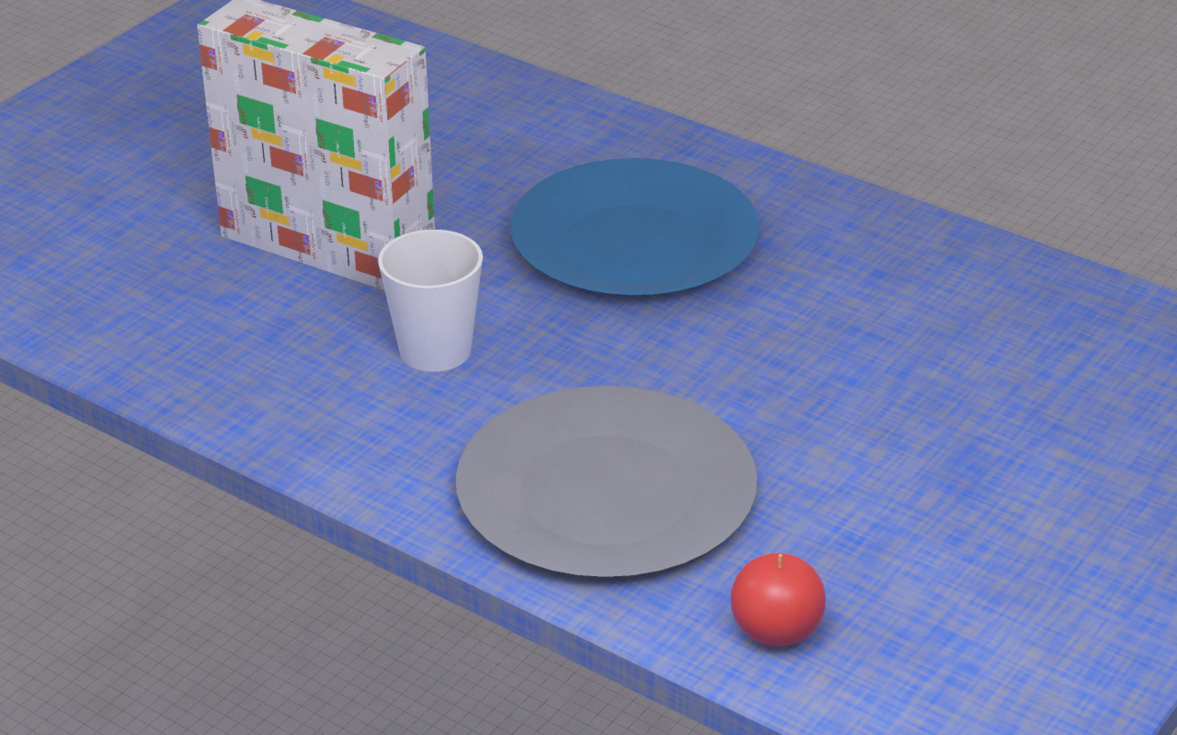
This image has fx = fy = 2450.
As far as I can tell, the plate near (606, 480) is 5.9 ft from the camera.
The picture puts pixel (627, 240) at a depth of 6.7 ft.
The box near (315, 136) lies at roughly 6.4 ft from the camera.
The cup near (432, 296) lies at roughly 6.1 ft from the camera.
